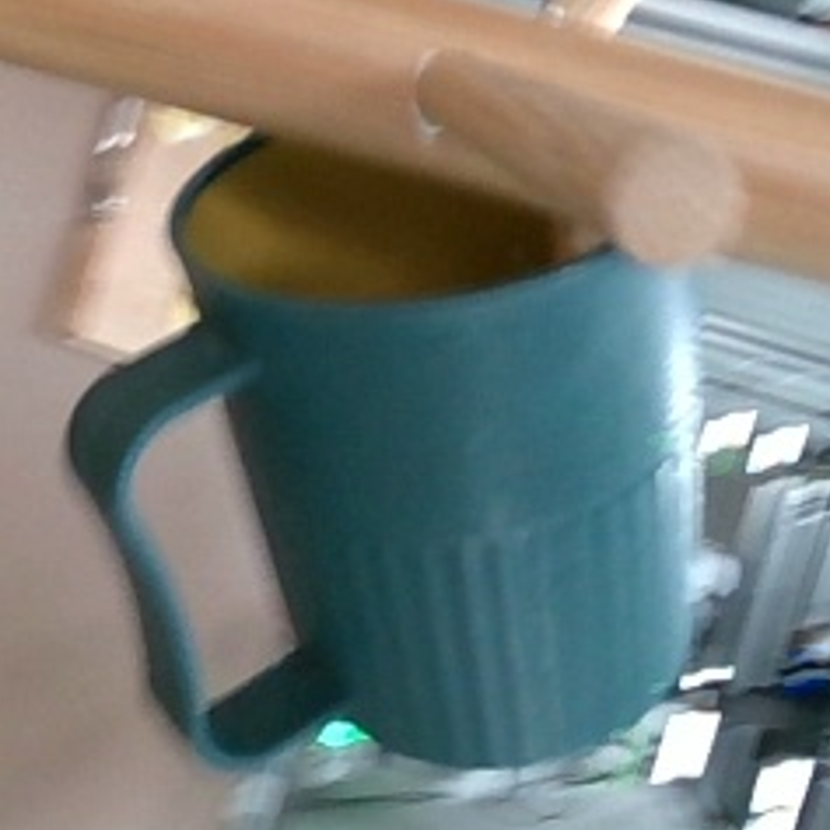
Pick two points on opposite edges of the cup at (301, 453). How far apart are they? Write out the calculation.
Actual size ≈ 9.5 cm
Opposite edges: (71, 453), (695, 453)
Size in the image = 695 - 71 = 624 px
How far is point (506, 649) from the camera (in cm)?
20.8
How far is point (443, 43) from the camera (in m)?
0.170
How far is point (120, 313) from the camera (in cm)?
75.4
